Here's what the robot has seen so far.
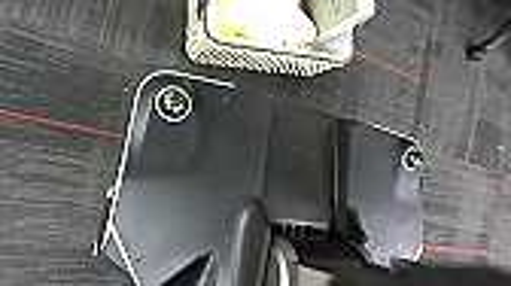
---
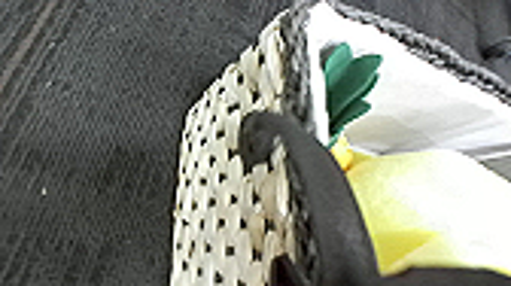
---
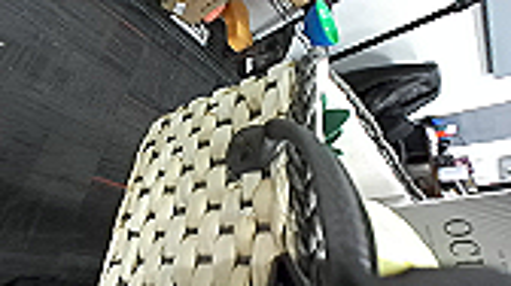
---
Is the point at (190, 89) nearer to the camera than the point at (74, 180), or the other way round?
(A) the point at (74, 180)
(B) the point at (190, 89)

A

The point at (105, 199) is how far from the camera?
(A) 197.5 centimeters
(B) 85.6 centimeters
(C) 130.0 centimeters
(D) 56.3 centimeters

B

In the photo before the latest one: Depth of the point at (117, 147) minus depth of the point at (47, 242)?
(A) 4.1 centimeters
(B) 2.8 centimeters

A

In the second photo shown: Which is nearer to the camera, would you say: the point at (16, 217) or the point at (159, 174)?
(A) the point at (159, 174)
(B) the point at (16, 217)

B

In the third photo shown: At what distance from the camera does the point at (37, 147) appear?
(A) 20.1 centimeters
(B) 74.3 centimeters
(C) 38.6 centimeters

B

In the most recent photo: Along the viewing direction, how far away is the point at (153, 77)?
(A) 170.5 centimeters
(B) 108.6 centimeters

B

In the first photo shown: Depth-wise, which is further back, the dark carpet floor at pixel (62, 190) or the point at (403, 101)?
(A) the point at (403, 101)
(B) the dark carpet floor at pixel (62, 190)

A

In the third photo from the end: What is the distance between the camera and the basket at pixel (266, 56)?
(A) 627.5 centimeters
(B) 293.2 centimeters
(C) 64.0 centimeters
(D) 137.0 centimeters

C

